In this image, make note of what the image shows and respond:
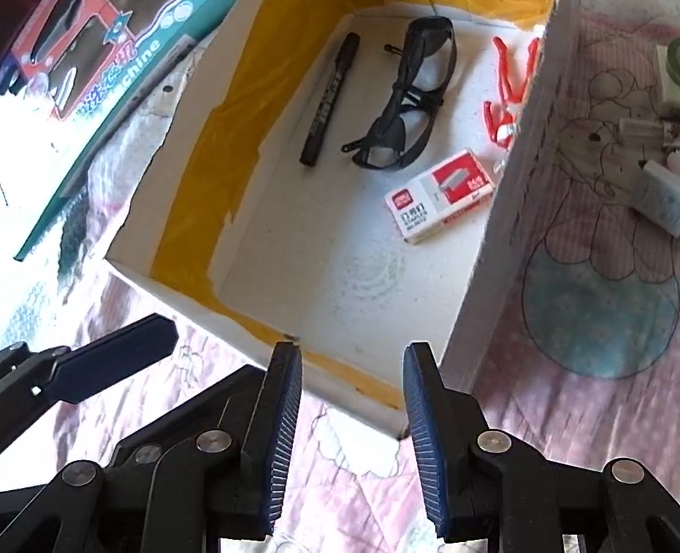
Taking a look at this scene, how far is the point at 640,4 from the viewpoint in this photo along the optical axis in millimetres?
263

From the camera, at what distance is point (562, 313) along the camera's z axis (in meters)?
0.254

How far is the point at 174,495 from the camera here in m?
0.065

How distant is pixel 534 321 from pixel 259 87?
268 mm

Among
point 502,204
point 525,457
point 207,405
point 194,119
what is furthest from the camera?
point 194,119

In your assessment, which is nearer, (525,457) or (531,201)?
(525,457)

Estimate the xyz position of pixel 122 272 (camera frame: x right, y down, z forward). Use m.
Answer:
(-0.137, -0.001, 0.262)

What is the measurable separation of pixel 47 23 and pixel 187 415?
64.0 cm

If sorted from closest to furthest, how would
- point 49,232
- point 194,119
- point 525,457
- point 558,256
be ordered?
point 525,457 < point 558,256 < point 194,119 < point 49,232

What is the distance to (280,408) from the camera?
93 mm

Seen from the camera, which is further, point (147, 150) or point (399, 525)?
point (147, 150)

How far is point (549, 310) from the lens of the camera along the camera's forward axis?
0.848ft

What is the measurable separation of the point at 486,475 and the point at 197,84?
30.0 centimetres

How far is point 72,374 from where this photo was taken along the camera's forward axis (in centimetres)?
14.4

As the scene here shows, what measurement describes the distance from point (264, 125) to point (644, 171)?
28.7 centimetres

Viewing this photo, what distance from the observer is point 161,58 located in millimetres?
416

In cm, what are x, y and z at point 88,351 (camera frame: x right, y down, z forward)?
(-9.4, 3.0, 14.9)

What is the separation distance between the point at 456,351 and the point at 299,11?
30.7cm

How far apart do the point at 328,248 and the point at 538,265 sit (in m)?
0.153

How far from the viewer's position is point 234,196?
0.353 meters

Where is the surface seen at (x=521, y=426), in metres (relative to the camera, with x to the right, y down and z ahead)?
(0.109, 0.093, 0.248)

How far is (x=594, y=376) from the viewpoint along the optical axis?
236mm
